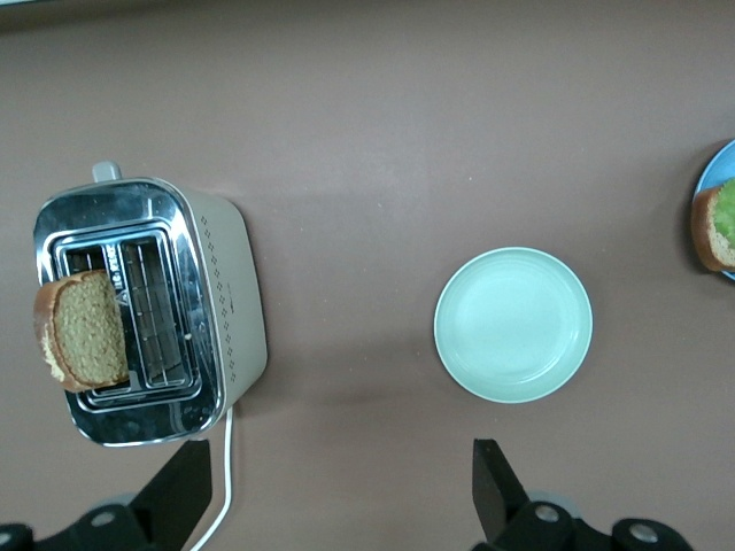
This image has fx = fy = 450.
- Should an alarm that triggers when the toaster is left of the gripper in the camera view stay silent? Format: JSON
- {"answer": "no"}
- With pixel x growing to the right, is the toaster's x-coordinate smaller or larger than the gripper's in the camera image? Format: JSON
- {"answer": "smaller"}
